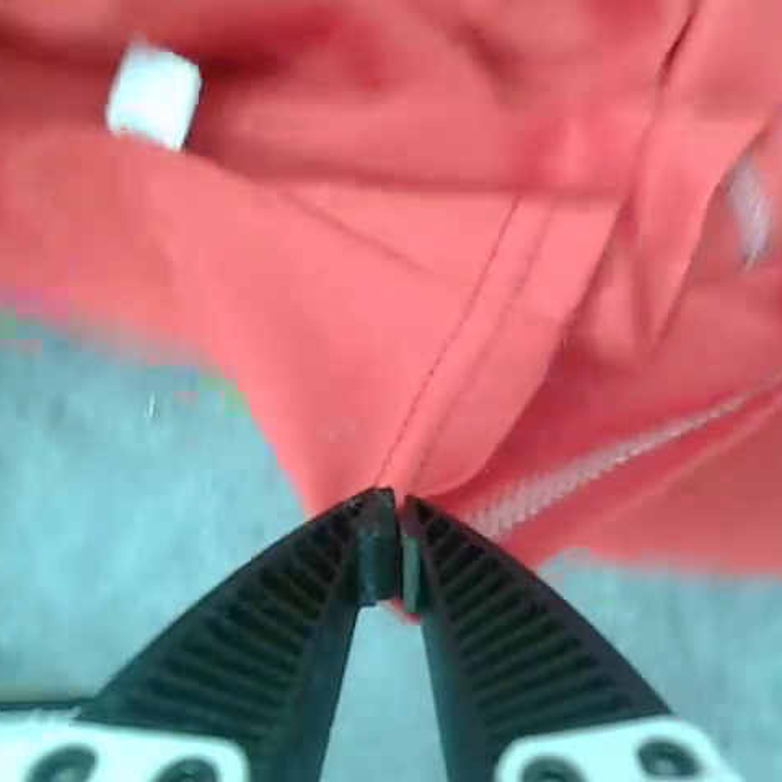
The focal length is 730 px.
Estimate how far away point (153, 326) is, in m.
0.182
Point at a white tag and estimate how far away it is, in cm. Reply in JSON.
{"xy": [155, 90], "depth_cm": 15.4}
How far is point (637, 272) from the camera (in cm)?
16.3
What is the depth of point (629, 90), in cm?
15.8
